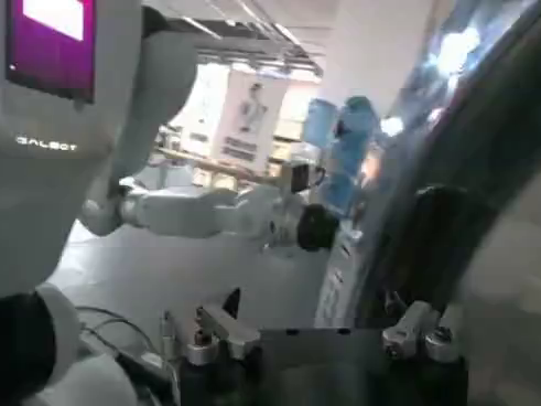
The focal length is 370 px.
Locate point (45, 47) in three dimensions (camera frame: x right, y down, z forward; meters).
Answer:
(-0.196, -0.135, 0.333)

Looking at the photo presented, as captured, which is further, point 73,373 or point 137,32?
point 73,373

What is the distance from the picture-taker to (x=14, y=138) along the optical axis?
32.5 cm

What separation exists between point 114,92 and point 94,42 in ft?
0.17

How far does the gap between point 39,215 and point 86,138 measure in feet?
0.32

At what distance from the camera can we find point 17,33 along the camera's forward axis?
31.2cm

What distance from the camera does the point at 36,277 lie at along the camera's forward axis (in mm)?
438

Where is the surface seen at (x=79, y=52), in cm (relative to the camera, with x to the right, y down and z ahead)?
(-18.2, -14.4, 36.4)

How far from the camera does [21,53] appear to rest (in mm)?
316

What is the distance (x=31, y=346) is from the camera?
45.8cm

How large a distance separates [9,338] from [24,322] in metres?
0.02

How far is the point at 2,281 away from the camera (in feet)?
1.33

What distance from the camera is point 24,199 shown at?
0.37m

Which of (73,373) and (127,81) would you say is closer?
(127,81)

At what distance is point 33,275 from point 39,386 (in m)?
0.17

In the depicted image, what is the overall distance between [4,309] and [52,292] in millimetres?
74

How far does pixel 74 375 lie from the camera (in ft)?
1.96

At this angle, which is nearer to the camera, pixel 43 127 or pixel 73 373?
pixel 43 127

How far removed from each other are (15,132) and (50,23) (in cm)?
10.1

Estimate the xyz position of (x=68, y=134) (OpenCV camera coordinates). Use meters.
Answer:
(-0.193, -0.066, 0.363)

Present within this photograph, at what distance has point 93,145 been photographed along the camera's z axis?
38.9cm
